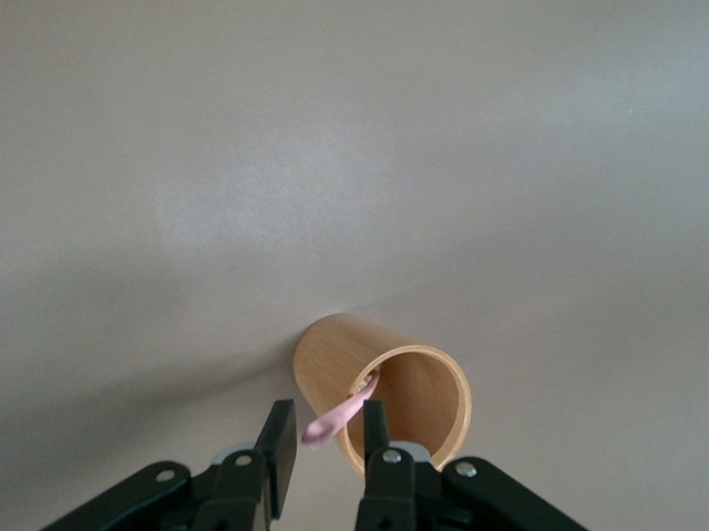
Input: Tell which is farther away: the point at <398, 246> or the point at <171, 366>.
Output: The point at <398, 246>
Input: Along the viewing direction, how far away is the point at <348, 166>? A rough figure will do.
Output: 0.35m
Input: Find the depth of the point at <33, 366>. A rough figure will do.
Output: 0.28m
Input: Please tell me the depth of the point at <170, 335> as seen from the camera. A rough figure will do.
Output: 0.31m
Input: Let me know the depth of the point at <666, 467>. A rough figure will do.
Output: 0.50m
